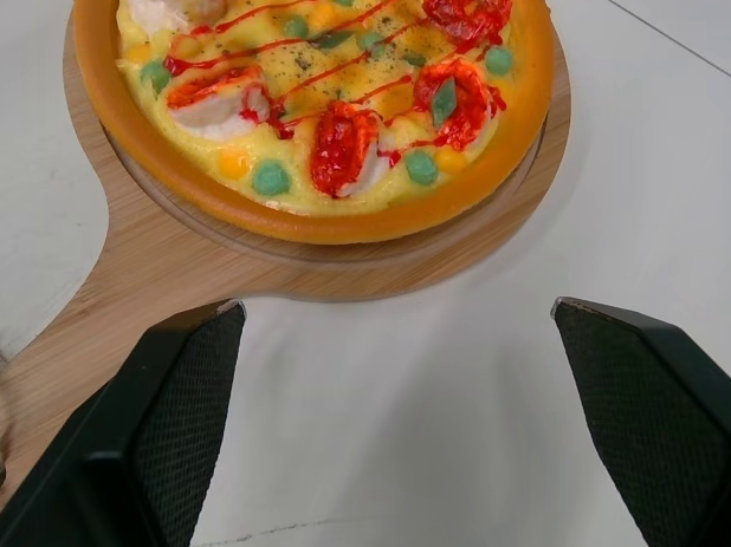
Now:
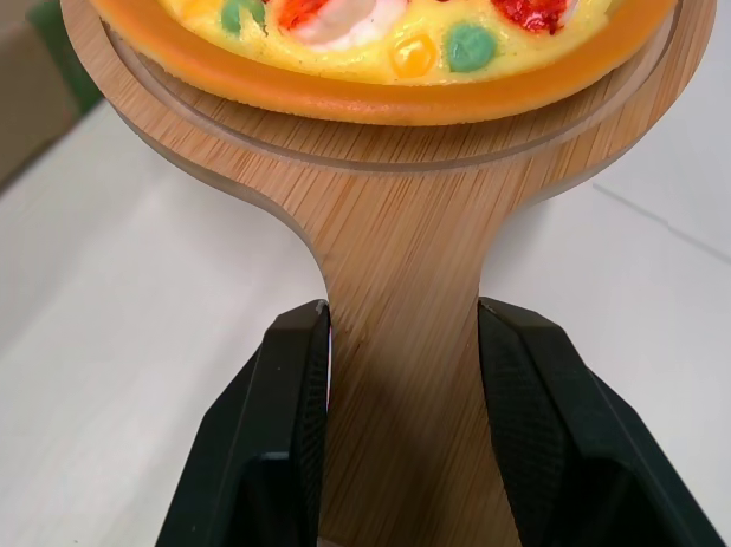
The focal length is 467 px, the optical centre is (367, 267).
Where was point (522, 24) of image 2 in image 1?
moved
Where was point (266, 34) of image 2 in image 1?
moved
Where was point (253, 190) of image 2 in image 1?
moved
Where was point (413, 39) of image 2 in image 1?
moved
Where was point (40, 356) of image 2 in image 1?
out of view
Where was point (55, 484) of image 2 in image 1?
out of view
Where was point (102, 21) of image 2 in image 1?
out of view
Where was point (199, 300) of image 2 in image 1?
hidden
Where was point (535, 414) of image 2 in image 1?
on the gripper
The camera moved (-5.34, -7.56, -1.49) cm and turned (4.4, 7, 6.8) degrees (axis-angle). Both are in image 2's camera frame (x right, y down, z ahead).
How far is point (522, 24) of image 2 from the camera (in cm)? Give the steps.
Same point in image 1: it moved, so can't triangulate
Depth ~ 10.0 cm
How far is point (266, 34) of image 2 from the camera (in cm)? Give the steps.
Same point in image 1: it moved, so can't triangulate
Depth ~ 10.3 cm
